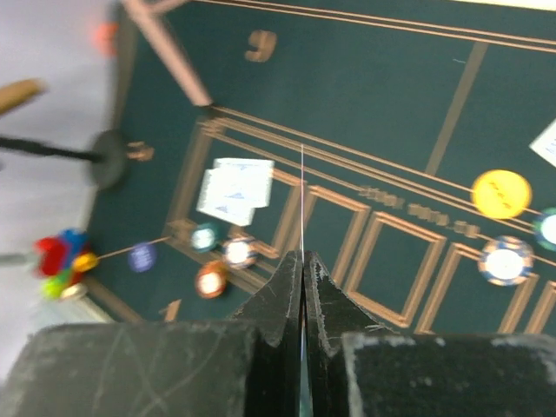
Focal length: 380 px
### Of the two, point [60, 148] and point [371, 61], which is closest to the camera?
point [371, 61]

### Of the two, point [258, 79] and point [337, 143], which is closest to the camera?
point [337, 143]

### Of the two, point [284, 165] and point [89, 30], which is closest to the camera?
point [284, 165]

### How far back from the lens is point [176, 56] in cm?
49.4 centimeters

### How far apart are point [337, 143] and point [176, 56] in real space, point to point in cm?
23.5 centimeters

